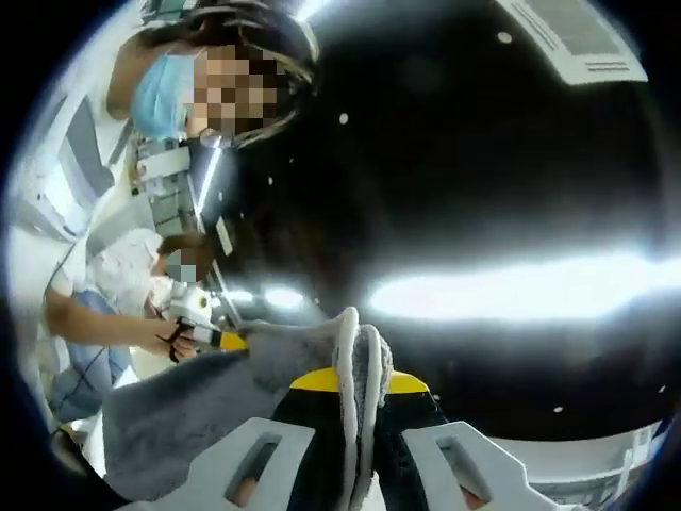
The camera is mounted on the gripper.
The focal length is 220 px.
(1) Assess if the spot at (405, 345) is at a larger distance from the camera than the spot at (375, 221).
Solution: Yes
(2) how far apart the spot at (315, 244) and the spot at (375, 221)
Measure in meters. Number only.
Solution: 0.94
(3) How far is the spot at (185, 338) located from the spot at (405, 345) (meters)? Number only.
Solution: 2.51
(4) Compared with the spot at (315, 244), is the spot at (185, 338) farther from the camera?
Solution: No
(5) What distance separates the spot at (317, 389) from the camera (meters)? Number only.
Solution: 0.08
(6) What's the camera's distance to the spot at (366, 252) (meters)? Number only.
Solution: 2.30
